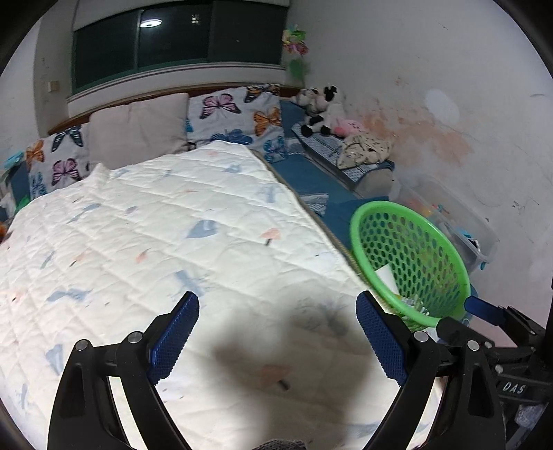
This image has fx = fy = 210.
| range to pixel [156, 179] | 389 millimetres. |
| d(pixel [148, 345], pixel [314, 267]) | 219 millimetres. |
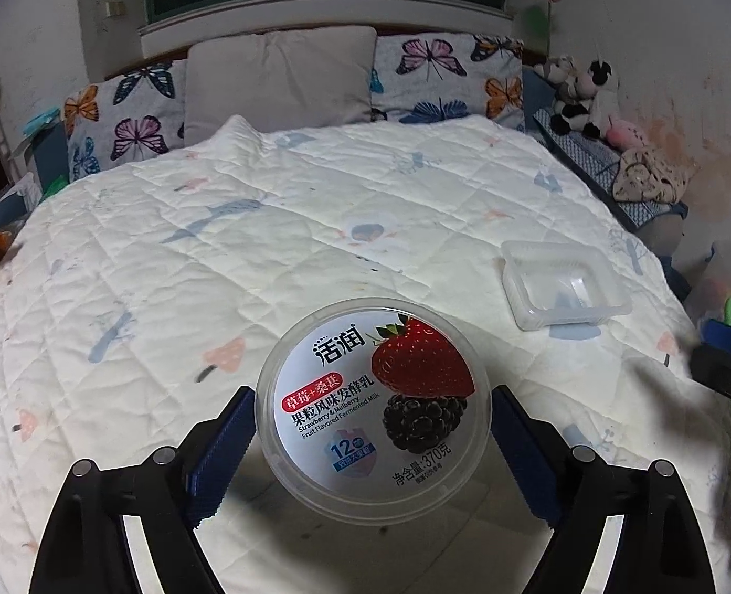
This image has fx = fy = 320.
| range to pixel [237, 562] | 95 millimetres. |
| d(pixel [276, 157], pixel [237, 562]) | 335 millimetres. |
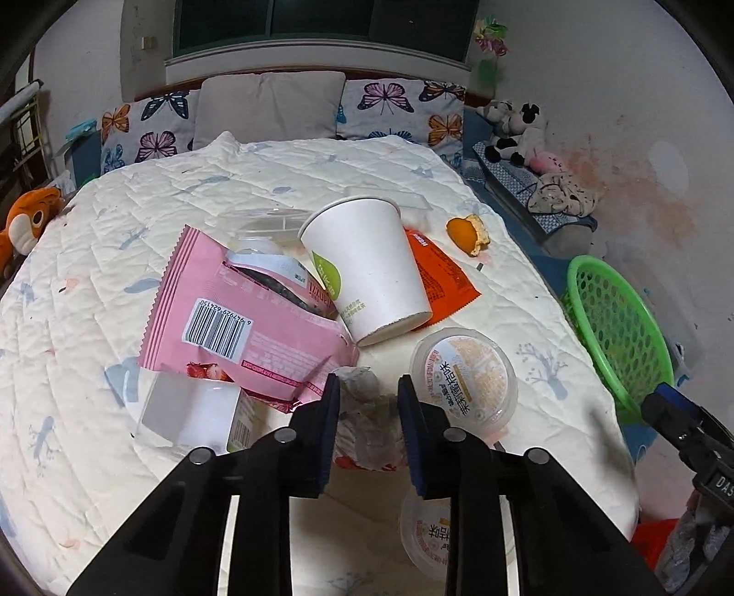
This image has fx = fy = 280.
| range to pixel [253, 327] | 125 millimetres. |
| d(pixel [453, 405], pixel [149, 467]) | 190 millimetres. |
